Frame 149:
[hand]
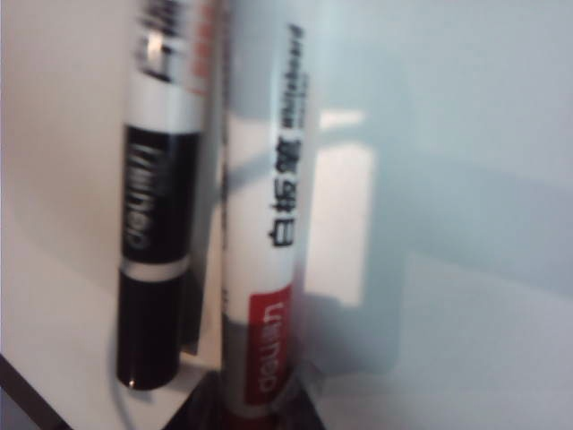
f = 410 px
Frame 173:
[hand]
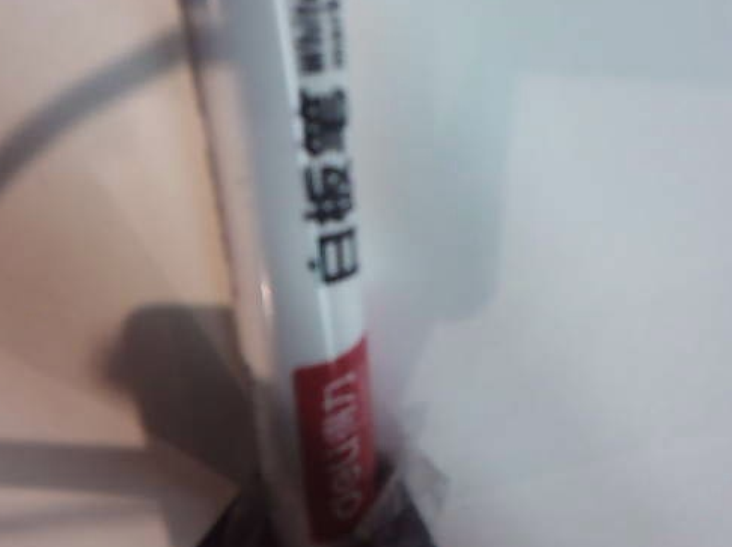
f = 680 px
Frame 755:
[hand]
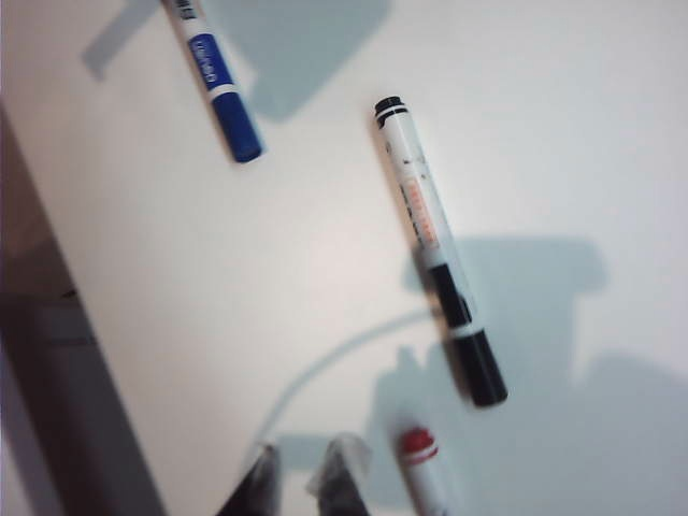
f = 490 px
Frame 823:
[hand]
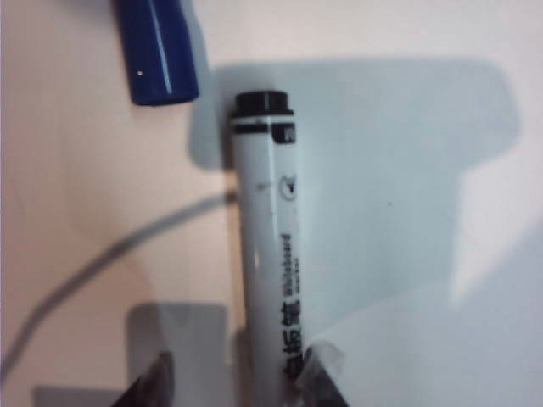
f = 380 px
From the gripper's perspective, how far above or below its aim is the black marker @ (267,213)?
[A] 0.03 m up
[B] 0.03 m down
A
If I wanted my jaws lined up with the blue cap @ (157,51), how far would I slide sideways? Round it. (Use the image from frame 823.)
0.02 m to the left
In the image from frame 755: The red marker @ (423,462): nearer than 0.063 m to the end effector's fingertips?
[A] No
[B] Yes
A
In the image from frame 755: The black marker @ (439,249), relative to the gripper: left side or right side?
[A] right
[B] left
A
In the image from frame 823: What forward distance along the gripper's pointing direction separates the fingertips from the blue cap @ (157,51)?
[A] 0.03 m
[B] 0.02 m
A
